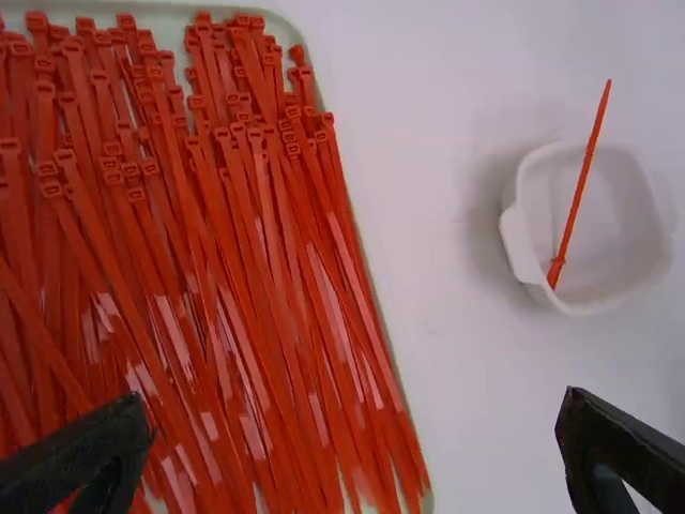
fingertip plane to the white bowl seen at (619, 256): 0.31 metres
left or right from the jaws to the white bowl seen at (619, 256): Right
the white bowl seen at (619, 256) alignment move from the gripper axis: Right: 0.27 metres, down: 0.11 metres
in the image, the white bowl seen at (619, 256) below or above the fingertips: Above
